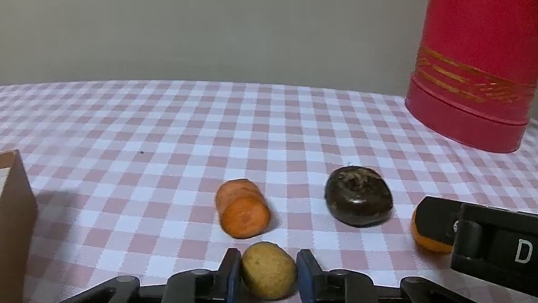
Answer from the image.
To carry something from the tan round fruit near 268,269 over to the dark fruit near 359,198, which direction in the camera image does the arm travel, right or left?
right
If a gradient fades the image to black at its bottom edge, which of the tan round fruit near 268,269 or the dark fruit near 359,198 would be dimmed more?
the tan round fruit
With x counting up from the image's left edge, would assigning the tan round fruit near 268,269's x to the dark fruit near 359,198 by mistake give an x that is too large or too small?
too small
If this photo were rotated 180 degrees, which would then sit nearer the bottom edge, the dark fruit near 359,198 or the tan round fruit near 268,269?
the dark fruit
